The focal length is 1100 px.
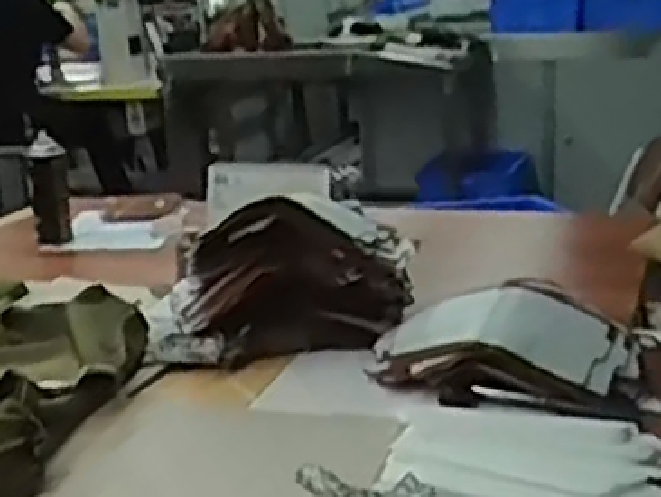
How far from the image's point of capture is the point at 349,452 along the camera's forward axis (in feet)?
3.573

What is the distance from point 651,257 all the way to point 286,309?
571 mm

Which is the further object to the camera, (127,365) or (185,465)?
(127,365)

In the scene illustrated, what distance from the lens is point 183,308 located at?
1.411 metres

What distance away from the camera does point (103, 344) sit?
126.9cm

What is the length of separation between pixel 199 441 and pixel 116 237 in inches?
39.74

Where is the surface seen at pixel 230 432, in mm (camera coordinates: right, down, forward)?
(-107, 196, 1162)

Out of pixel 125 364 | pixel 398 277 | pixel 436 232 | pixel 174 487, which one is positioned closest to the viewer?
pixel 174 487

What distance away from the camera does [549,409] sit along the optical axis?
1.138 meters

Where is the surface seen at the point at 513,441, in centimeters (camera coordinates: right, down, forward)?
(17.4, 18.4, 105.1)

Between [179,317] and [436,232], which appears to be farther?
[436,232]

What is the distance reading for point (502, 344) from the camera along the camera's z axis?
1.173m

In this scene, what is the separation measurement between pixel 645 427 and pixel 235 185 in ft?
2.344

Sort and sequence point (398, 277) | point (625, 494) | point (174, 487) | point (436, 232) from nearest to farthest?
point (625, 494), point (174, 487), point (398, 277), point (436, 232)

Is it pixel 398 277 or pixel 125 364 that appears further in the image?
pixel 398 277

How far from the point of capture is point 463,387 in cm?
118.4

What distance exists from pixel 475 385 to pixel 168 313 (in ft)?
1.505

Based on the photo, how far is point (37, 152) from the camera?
6.293ft

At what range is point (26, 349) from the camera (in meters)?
1.416

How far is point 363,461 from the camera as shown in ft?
3.510

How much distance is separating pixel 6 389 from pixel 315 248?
1.359 feet

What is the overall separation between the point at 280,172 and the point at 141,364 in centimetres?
37.9

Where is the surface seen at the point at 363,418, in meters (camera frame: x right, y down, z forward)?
(0.035, 0.178, 1.154)
